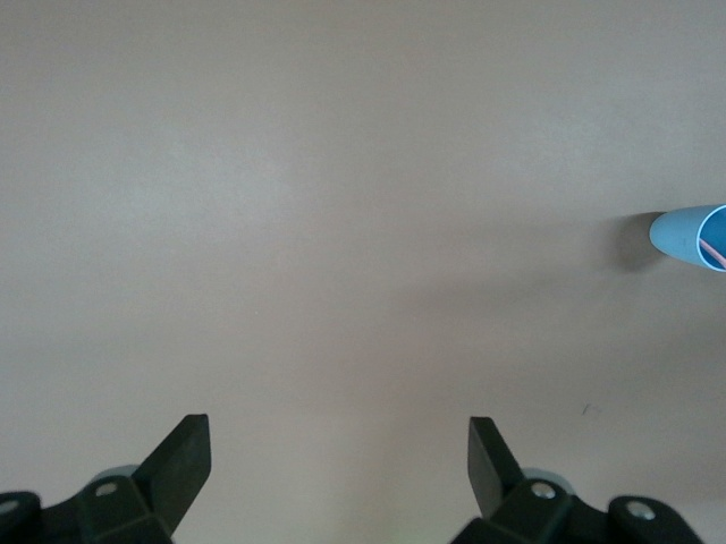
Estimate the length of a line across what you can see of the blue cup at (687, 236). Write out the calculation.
True size ~ 6.9 cm
Edges: (687, 207), (687, 262)
Size in pixels = 262 - 207 = 55 px
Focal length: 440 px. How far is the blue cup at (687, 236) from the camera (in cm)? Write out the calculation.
Depth = focal length * true size / size in pixels = 440 * 6.9 / 55 = 55.2 cm
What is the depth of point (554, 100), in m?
0.57
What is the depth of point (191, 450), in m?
0.14
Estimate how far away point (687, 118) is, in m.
0.57
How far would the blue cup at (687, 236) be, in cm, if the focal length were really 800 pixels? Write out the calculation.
Depth = focal length * true size / size in pixels = 800 * 6.9 / 55 = 100.4 cm
